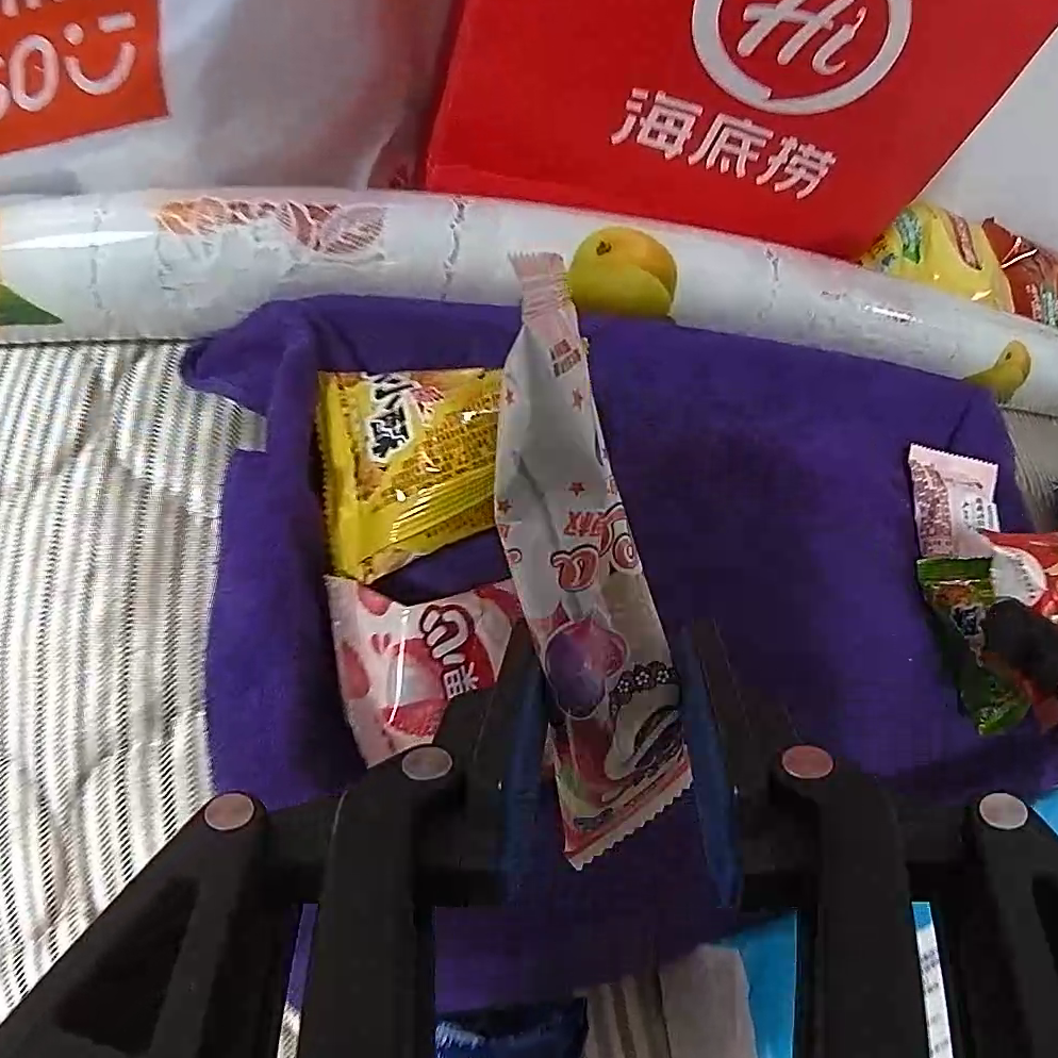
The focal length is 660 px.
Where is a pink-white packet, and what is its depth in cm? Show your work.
Pixel: (621, 758)
Edges: (511, 569), (634, 543)
Span in pixels = √((634 − 511)² + (569 − 543)²) = 126 px
True span ≈ 2.2 cm
Depth = focal length × true span / span in pixels = 660 × 2.2 / 126 = 11.5 cm
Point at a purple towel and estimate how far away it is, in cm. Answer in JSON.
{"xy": [757, 460], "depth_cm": 27.4}
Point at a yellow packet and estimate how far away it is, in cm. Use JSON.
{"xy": [408, 441], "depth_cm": 17.4}
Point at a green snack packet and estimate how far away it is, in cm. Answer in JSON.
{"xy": [957, 590], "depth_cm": 25.3}
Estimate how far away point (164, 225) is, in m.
0.158
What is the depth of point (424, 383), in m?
0.186
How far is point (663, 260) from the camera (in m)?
0.224
